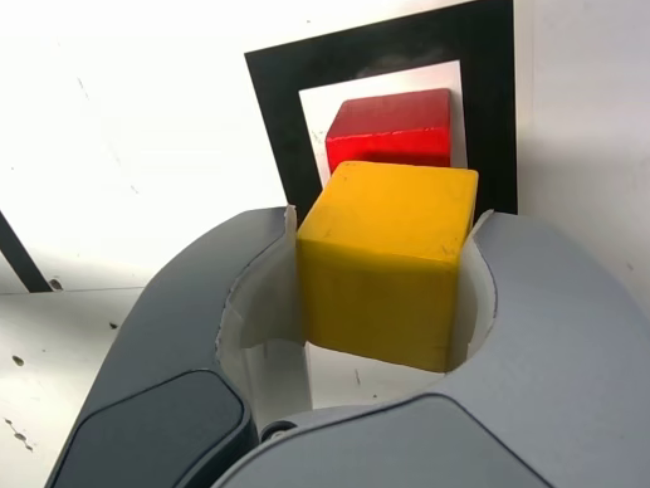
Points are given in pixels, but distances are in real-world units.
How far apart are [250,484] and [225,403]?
0.053 feet

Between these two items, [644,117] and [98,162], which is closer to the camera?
[644,117]

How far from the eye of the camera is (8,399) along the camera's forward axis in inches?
15.11

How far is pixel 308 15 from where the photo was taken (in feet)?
0.59

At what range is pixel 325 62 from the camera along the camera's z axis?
18.9cm

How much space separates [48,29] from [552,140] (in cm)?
20.9

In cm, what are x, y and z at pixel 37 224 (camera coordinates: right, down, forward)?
(-16.2, -1.1, 26.7)

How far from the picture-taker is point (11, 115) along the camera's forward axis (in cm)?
23.0

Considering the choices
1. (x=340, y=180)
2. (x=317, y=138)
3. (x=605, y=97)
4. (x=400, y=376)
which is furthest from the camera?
(x=400, y=376)

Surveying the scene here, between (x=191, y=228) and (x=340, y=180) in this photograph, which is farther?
(x=191, y=228)

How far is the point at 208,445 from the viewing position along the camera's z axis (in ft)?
0.21

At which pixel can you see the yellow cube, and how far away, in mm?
(384, 258), 113 mm

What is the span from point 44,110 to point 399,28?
166 mm

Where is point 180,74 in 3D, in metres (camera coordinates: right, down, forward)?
(-0.060, -0.070, 0.202)

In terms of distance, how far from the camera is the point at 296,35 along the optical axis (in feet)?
0.61

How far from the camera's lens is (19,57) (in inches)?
8.35

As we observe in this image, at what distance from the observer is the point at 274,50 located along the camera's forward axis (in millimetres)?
190

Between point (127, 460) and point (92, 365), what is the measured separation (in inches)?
12.09
